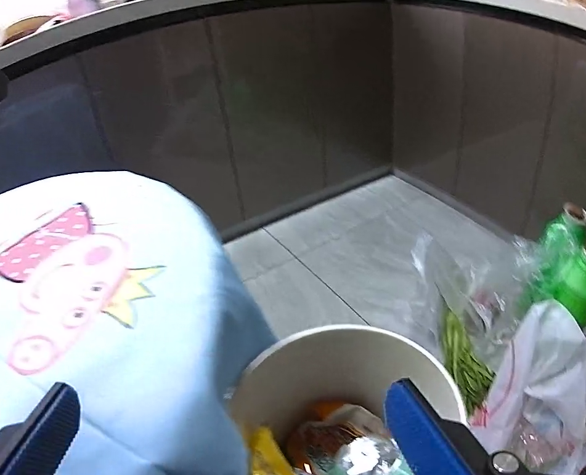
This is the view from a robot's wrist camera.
[INFO] depth to point <471, 197> (meters): 1.243
[INFO] estimated depth of point <464, 258> (meters): 1.119
[INFO] white plastic bag in view: yes
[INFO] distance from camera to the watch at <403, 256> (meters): can't see any watch
